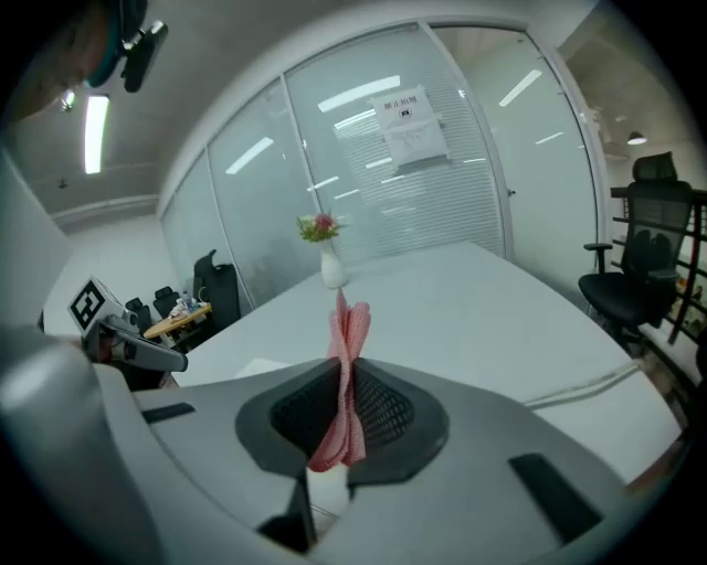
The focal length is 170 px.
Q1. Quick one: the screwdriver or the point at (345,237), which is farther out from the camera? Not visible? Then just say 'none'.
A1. none

Q2. need distance the point at (366,259) to the point at (435,211)
A2. Approx. 0.534 m

Q3. The cloth — depth? Not visible? Then just say 'none'.
A3. Approx. 0.097 m

Q4. Is the point at (265,256) or the point at (458,209) the nearer one?
A4. The point at (458,209)

